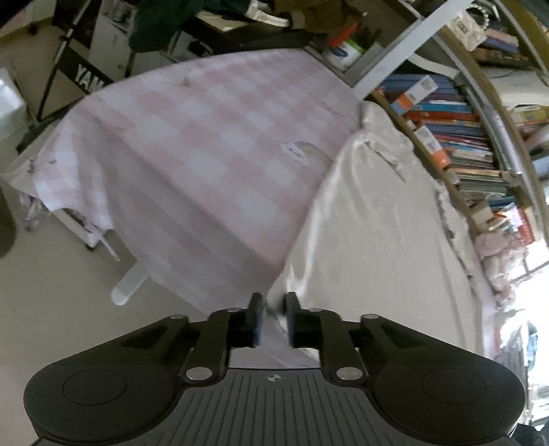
[request] Of pixel <360, 293> and the black stand near <86, 74>, is the latter farther from the camera? True or false?
[reply] True
[request] Tell me if pixel <338, 424> is beyond 7.8 cm from the camera. True or false?
[reply] False
[request] What is the distance between pixel <353, 288> and the black stand near <86, 74>, measured point to point?
[reply] Approximately 127.6 cm.
[request] Taking depth into account, what's the distance between pixel <360, 293> and pixel <412, 326>?
[reply] I'd say 10.3 cm.
[request] How much distance separates the camera from pixel <86, 249>?
[reply] 79.5 cm.
